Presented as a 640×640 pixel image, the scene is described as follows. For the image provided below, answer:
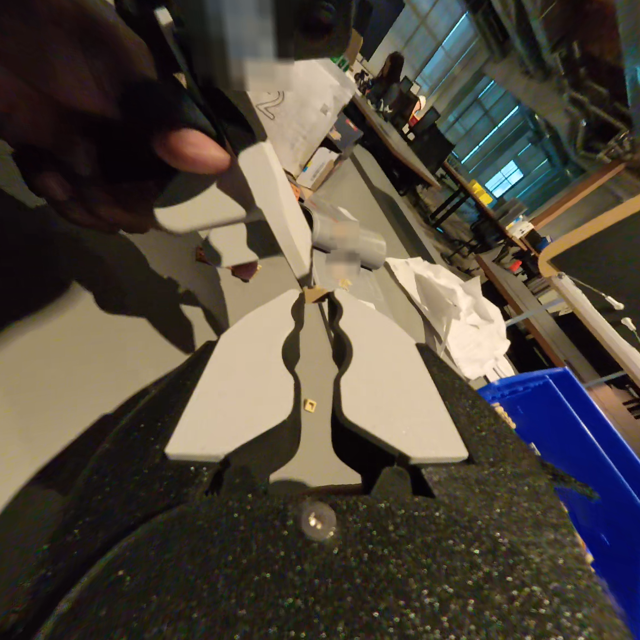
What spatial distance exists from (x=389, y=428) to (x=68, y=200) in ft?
0.608

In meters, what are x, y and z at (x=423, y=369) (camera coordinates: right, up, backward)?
(0.029, -0.014, -0.086)

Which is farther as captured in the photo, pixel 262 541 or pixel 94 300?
pixel 94 300

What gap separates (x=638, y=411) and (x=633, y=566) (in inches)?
164.99

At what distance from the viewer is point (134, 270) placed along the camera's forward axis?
0.205m

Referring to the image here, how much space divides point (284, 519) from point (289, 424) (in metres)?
0.022

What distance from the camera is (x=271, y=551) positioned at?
4.7cm

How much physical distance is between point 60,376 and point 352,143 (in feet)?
1.785

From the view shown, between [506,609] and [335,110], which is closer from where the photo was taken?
[506,609]

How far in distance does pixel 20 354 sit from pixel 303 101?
1.396 feet

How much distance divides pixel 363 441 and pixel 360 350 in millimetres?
30

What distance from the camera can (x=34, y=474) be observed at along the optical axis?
0.404 feet

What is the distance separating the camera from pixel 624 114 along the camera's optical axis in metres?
4.929

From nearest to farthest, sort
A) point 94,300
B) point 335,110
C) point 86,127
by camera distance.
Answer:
point 86,127 → point 94,300 → point 335,110

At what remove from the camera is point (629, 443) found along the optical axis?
4.290ft

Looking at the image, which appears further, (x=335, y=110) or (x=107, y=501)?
(x=335, y=110)

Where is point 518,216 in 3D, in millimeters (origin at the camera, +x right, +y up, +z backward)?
(2491, 1303, -3785)

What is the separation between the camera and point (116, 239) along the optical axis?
0.210 m

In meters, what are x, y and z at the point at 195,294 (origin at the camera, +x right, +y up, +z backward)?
(-0.094, 0.020, -0.225)

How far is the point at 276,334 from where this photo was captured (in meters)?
0.098

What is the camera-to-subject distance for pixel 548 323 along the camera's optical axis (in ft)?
6.206

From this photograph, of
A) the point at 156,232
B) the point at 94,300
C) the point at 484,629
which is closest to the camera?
the point at 484,629

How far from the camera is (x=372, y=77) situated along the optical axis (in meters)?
3.238
